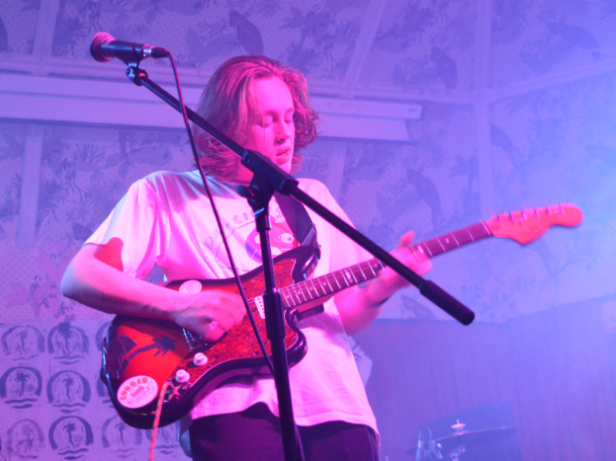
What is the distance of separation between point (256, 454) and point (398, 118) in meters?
2.68

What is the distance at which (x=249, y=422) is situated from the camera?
3.77 ft

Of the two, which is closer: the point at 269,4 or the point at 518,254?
the point at 269,4

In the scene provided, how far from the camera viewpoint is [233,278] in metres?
1.38

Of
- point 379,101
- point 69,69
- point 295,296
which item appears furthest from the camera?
point 379,101

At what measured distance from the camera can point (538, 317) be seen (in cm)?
368

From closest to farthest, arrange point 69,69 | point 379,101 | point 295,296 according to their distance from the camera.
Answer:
point 295,296, point 69,69, point 379,101

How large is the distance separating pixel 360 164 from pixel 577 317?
1.72 meters

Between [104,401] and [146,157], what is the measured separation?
1.35 metres

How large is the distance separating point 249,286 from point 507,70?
2863 millimetres

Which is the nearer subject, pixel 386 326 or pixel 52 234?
pixel 52 234

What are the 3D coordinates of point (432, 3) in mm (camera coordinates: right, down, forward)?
(751, -1370, 3311)

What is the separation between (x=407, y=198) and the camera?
11.9 feet

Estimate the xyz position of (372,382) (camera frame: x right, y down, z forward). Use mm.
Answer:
(408, 968, 3488)

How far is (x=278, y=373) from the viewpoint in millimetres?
872

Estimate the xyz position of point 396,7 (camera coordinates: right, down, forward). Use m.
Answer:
(0.52, -1.32, 3.25)

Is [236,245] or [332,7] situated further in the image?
[332,7]

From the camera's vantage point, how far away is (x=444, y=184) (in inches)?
145

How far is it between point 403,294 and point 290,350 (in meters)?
2.53

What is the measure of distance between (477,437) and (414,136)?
1.83m

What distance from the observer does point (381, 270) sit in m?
1.52

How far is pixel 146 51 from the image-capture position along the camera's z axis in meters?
1.12

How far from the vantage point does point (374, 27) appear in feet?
10.6
